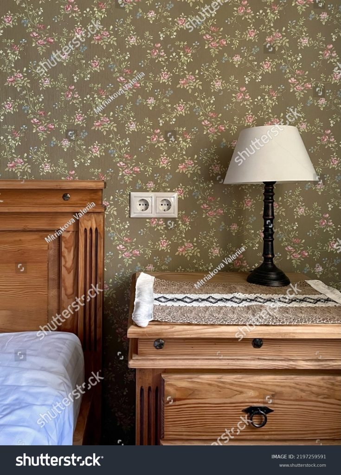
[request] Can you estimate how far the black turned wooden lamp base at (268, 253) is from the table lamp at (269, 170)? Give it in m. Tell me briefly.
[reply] Roughly 0.27 meters.
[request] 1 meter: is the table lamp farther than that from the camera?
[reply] Yep
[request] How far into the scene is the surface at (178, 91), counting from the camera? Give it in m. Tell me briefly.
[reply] The camera is 1.66 meters from the surface at (178, 91).
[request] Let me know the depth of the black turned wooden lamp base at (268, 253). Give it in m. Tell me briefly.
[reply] I'd say 1.51 meters.
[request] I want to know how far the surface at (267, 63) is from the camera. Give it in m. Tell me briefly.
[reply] The depth is 1.67 meters.
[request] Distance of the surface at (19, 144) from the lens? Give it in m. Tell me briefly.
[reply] Roughly 1.65 meters from the viewpoint.
